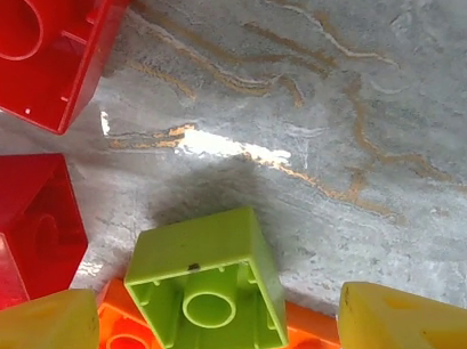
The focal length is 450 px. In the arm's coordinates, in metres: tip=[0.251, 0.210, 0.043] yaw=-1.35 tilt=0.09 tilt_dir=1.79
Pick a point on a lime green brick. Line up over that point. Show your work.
Lime green brick: pixel (202, 281)
Going straight down, the gripper lands at: (221, 266)
Gap right in the picture ≈ -0.004 m
Gap up in the picture ≈ -0.005 m
Picture right, in the arm's axes = (cos(yaw), sin(yaw)) = (cos(-1.35), sin(-1.35)) = (0.219, -0.976)
Picture up, in the arm's axes = (-sin(yaw), cos(yaw)) = (0.976, 0.219)
Move = gap right * picture right + gap up * picture up = -0.004 * (0.219, -0.976) + (-0.005) * (0.976, 0.219) = (-0.006, 0.003) m
Goal = tip + move = (0.251, 0.210) + (-0.006, 0.003) = (0.245, 0.213) m
Distance to move = sqrt((-0.006)^2 + 0.003^2) = 0.007 m
Lined up before the move (within 0.02 m)? 0.007 < 0.02, so yes
